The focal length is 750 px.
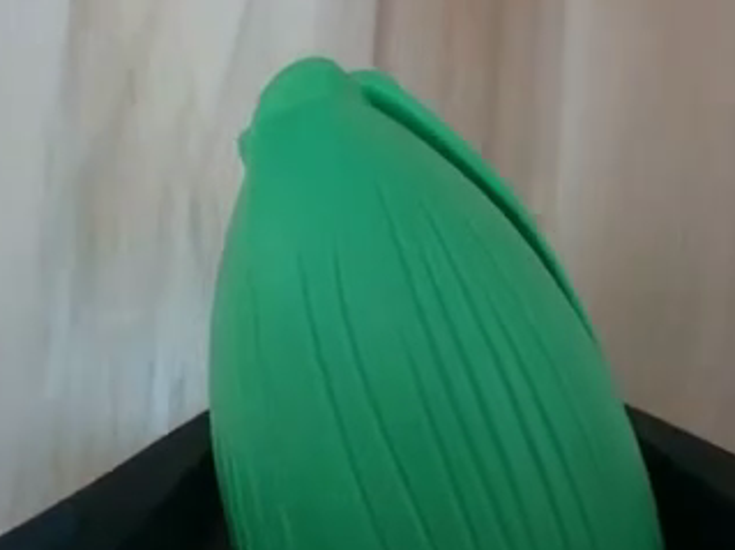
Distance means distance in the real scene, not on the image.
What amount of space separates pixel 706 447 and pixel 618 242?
49 mm

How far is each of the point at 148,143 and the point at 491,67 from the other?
0.200 feet

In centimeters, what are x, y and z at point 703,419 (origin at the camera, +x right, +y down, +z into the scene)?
(5.6, 2.4, 12.6)

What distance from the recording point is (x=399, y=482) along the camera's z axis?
7.1 cm

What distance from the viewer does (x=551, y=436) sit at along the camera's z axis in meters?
0.07

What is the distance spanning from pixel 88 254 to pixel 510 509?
0.09m

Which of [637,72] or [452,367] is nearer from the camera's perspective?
[452,367]

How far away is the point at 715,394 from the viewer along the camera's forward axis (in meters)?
0.13

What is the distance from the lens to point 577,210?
13.0 cm

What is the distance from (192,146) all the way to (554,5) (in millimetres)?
68

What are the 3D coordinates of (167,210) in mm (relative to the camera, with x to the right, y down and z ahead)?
(-34, -11, 127)

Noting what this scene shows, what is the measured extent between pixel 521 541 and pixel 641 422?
3.4 centimetres

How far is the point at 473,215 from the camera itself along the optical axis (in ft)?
0.27

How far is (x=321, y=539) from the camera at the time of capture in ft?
0.24

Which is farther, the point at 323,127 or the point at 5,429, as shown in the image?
the point at 5,429

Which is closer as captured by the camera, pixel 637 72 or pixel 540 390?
pixel 540 390

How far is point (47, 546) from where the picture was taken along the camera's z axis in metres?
0.06

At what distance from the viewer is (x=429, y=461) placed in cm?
7.1

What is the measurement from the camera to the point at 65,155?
0.418 feet

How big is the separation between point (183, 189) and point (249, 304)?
0.06m

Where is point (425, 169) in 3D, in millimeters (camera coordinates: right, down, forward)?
(6, -11, 82)
